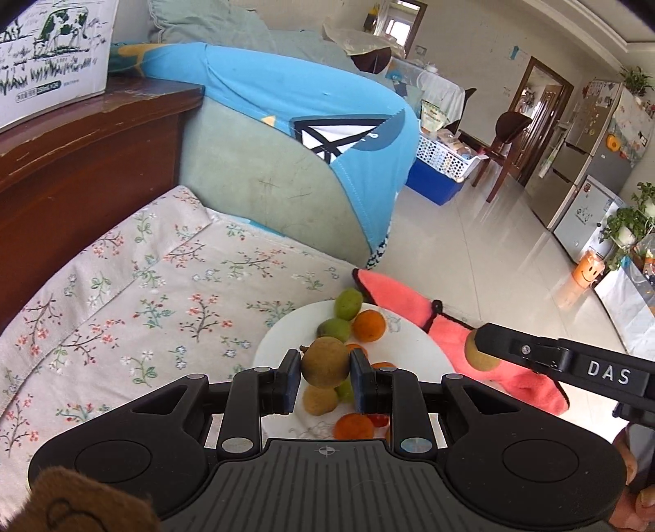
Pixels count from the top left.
Q1. Say how far point (416,343) is from point (156,295). Measure in cm. Leave out the unit.
A1. 28.2

Q2. Give me the depth of point (75,213). Measure in cm. Leave out the unit.
A2. 22.2

Q3. How far is point (288,298) away from point (75,213), in cm? Leave out the unit.
A3. 25.5

Q4. What's the distance from my viewpoint to point (507,134), in cm? Leave out the unit.
A4. 188.2

Q5. What distance separates point (185,219) from the camera, in cm? Leave out the unit.
A5. 36.1

Q6. please estimate depth for point (543,322)
Measure in cm. Leave out the unit.
A6. 113.1

Q7. Point (288,298) is how far from the camera, in cm? Leave out the unit.
A7. 34.3

